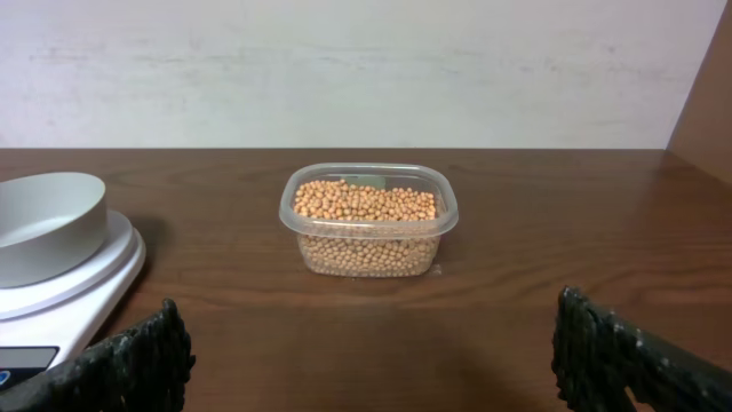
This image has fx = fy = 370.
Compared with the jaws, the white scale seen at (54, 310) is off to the left.
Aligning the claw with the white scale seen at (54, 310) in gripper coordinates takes 0.242m left and 0.124m down.
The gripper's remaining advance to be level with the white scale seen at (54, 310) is 0.153m.
